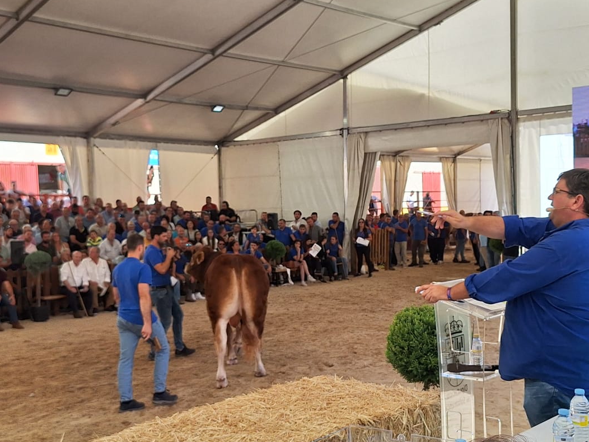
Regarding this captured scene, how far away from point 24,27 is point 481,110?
9732 millimetres

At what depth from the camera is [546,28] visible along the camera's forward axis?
15.1m

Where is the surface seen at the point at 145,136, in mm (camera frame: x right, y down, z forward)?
(-4082, -2289, 19657)

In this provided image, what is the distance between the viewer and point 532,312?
10.4ft

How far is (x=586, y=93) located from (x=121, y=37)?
924 cm

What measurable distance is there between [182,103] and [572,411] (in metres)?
16.5

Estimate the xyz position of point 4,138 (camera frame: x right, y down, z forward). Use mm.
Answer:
(-6898, -1948, 17057)

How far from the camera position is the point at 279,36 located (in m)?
16.1

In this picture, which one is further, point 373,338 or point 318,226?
point 318,226

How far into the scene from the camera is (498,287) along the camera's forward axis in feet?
9.99

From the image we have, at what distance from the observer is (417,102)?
1750 centimetres

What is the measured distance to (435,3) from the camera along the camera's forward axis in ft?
52.9

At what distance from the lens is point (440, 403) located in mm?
3867

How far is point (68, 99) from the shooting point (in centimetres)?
1657

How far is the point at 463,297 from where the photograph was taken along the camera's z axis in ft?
10.1

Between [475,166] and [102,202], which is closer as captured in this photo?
[102,202]

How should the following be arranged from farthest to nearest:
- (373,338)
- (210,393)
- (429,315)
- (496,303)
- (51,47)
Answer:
(51,47) → (373,338) → (210,393) → (429,315) → (496,303)

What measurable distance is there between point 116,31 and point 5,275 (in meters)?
5.30

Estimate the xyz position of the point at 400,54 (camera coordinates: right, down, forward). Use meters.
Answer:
(2.60, -4.09, 17.75)

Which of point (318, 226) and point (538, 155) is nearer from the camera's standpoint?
point (538, 155)

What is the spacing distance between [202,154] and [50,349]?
40.0 feet

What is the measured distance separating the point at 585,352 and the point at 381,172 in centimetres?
2105

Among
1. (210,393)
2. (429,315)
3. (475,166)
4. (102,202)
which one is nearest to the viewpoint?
(429,315)
